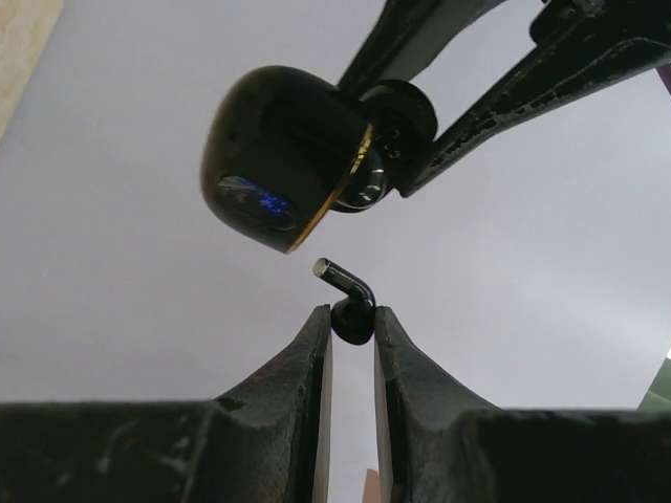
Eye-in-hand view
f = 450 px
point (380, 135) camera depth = 11.1cm
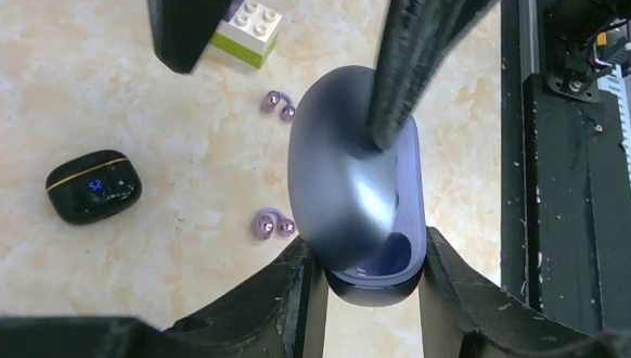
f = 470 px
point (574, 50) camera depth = 49.5cm
